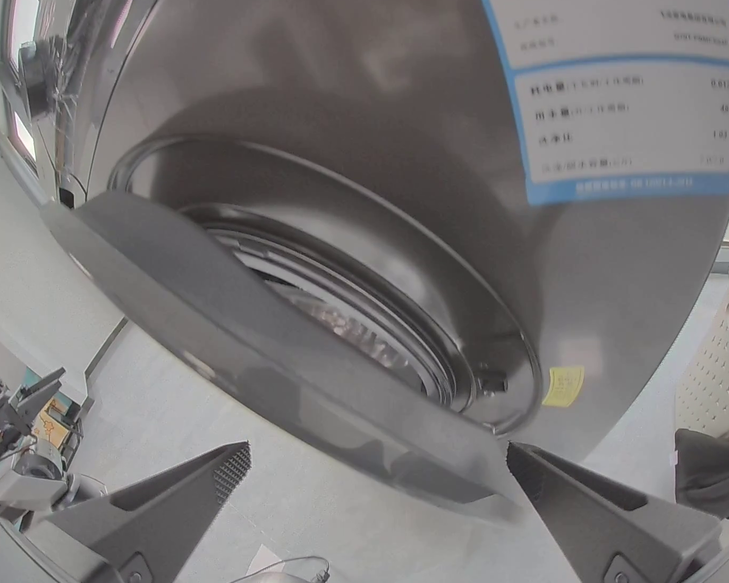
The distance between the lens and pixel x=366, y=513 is 506 millimetres.
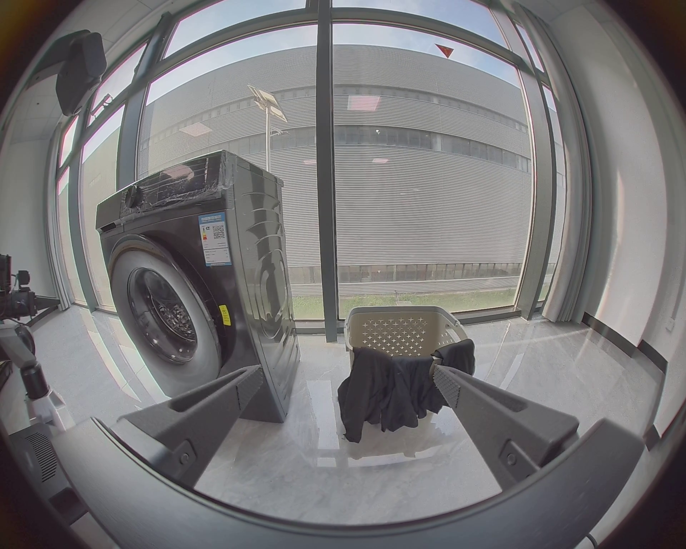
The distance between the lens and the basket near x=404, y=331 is 698 millimetres.
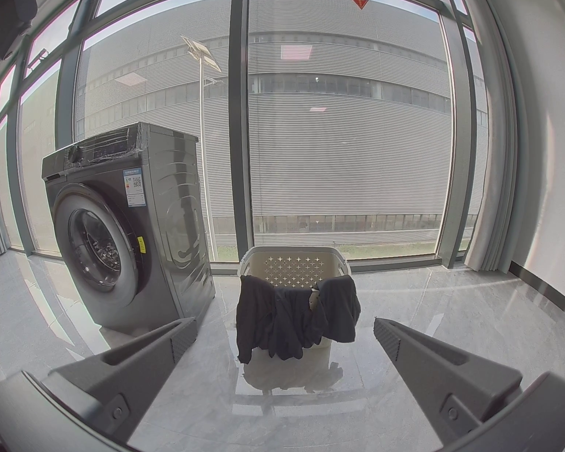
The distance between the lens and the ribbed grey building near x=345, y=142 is 1020 millimetres.
